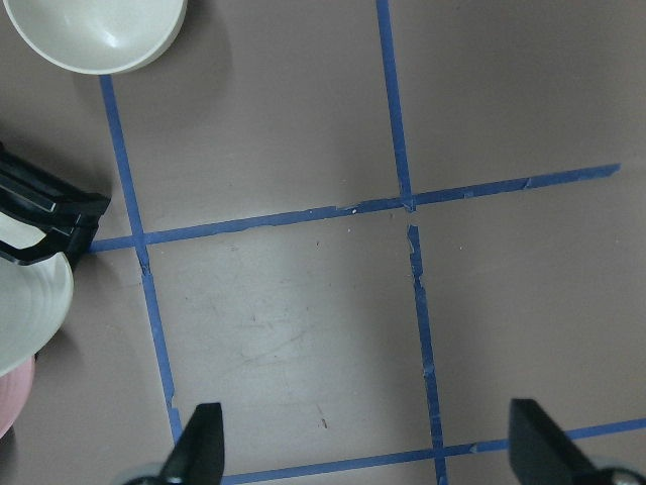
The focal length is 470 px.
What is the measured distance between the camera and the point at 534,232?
0.409 meters

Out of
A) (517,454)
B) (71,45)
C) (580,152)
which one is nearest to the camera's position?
(517,454)

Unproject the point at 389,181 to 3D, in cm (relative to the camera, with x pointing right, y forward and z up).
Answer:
(5.3, 40.4, 5.2)

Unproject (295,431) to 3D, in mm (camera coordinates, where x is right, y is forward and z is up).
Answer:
(-30, 436, -178)

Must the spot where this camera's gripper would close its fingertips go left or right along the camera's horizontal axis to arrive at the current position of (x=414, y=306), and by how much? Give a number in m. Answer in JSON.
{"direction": "right", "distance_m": 0.066}

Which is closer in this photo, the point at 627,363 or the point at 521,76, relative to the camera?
the point at 521,76

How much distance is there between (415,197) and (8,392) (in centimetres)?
37.5

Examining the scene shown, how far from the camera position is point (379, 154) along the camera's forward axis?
1.314 feet

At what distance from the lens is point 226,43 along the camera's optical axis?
388mm

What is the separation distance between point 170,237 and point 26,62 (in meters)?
0.188

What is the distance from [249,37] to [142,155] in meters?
0.134

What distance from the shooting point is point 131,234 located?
0.411 m

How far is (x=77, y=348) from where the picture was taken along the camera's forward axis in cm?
42.6

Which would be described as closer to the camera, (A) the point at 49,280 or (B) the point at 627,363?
(A) the point at 49,280

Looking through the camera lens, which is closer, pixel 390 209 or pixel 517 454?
pixel 517 454

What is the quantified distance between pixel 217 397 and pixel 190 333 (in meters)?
0.065

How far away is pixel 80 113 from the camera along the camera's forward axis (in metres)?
0.397

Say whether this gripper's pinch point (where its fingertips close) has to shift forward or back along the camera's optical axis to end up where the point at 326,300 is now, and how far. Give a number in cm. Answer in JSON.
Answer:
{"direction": "forward", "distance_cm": 25.8}

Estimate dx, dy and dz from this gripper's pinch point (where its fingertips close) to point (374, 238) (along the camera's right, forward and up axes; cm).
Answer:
(3.0, 25.0, 6.1)

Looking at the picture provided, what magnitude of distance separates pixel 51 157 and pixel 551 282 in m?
0.451

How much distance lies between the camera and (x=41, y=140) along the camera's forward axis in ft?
1.313

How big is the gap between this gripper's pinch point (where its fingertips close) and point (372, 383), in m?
0.280

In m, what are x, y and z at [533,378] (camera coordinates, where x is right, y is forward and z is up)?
(0.189, 0.428, -0.125)

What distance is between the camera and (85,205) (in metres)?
0.378

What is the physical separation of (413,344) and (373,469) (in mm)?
128

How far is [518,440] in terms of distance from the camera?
0.138 metres

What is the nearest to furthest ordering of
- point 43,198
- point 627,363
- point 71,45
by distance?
point 43,198 < point 71,45 < point 627,363
